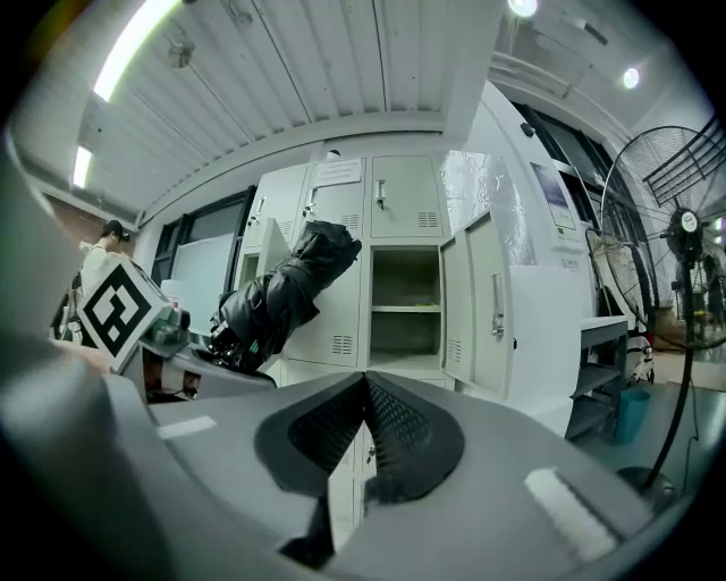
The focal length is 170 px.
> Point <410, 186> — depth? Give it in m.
0.609 m
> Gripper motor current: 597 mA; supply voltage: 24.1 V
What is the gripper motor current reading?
597 mA
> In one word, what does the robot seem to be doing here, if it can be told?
Unclear
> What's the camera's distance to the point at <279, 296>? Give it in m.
0.158 m
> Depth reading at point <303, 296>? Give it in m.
0.176 m
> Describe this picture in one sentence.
A wide fisheye view over a gripper's dark, textured fingers shows pale metal lockers with one door open, a black-covered robot arm to the left and a large standing fan to the right.
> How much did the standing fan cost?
The photo can't tell.
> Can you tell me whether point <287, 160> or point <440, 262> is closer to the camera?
point <440, 262>
